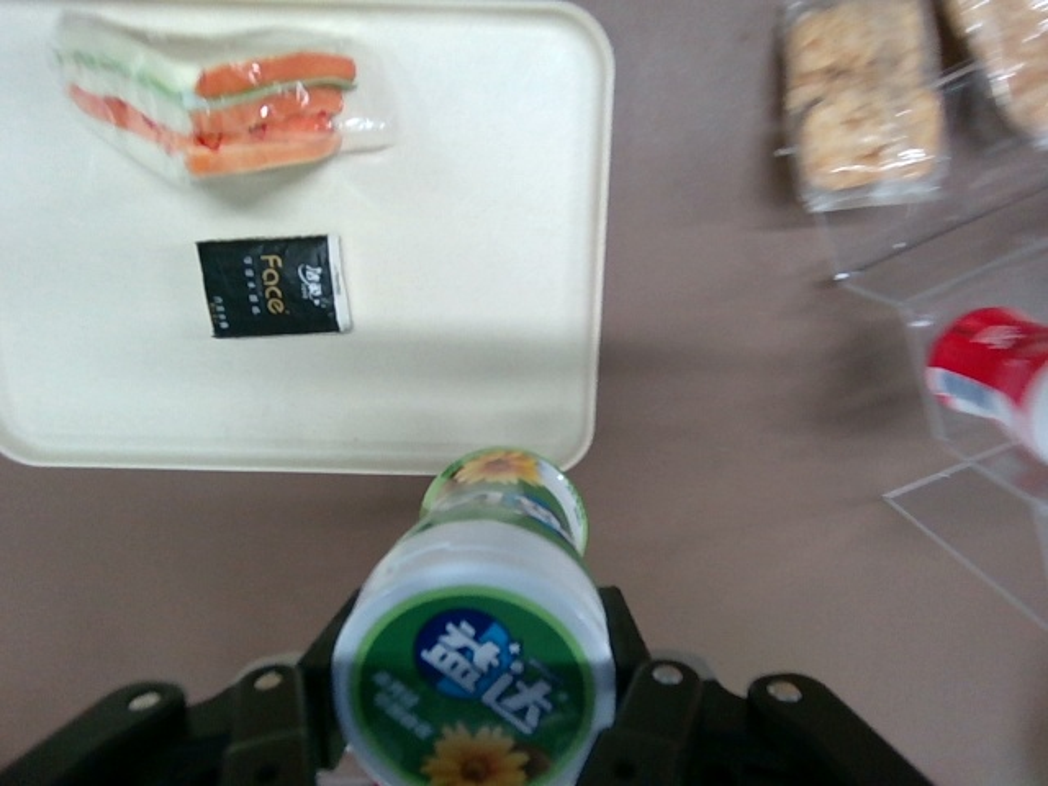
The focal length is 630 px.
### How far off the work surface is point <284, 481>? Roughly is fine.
About 0 mm.

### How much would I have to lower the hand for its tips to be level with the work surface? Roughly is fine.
About 242 mm.

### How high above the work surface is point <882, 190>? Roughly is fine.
About 55 mm.

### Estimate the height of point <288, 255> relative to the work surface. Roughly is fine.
About 29 mm.

